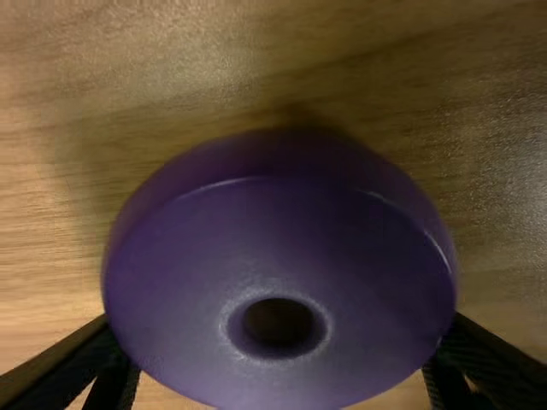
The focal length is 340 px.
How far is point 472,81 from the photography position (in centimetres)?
6.1

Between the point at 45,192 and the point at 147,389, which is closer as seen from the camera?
the point at 45,192

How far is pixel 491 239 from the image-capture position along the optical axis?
8.0 centimetres

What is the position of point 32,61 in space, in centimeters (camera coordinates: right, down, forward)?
(-4.3, -2.5, 5.8)

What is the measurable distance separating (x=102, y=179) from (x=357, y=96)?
5.5cm

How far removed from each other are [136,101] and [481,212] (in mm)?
78

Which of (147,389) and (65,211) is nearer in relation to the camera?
(65,211)

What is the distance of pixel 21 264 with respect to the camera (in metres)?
0.084

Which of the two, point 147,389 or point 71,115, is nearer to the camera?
point 71,115

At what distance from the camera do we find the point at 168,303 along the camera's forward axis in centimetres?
6.7

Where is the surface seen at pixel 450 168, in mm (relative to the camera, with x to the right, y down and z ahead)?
(37, -7, 70)

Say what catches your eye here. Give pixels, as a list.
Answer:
- thick purple ring (282, 214)

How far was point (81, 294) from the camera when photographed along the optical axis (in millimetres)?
90

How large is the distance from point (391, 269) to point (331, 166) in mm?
23

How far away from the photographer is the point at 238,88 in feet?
0.200

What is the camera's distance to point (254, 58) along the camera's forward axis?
0.058 meters

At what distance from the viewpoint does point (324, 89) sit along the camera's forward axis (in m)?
0.061
